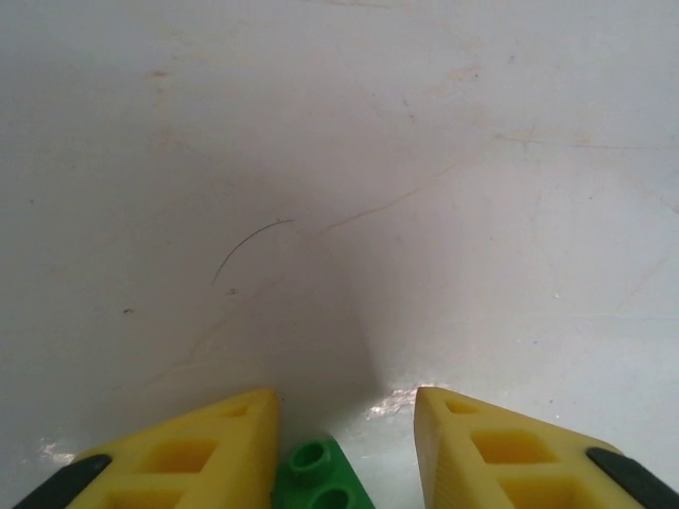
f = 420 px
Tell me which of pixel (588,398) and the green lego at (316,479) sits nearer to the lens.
green lego at (316,479)
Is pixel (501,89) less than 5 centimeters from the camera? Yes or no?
no
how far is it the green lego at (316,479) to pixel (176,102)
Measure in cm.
8.3
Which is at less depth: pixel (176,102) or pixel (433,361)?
pixel (176,102)
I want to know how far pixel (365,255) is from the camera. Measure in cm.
9.9
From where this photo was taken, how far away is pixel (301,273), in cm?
9.4
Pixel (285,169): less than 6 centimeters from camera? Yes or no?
no
